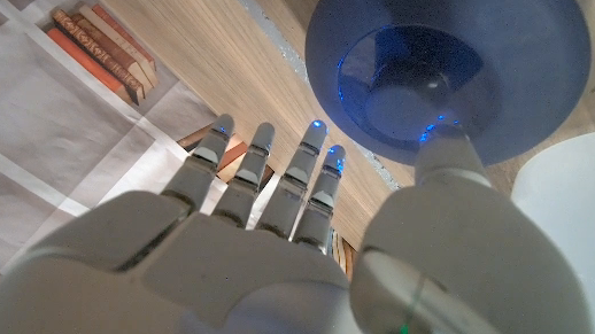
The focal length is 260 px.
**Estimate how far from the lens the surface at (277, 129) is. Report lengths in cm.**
The surface at (277, 129) has a depth from the camera of 39.8 cm.

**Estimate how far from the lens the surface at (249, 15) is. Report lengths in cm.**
The surface at (249, 15) has a depth from the camera of 25.2 cm.

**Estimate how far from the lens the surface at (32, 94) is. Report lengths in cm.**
The surface at (32, 94) has a depth from the camera of 33.8 cm.

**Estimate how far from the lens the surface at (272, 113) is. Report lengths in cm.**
The surface at (272, 113) has a depth from the camera of 37.0 cm.

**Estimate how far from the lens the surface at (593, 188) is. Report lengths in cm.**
The surface at (593, 188) has a depth from the camera of 16.6 cm.

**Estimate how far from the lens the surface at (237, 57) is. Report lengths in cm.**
The surface at (237, 57) has a depth from the camera of 31.3 cm.

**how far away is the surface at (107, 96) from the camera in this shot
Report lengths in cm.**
The estimated depth of the surface at (107, 96) from the camera is 38.6 cm.

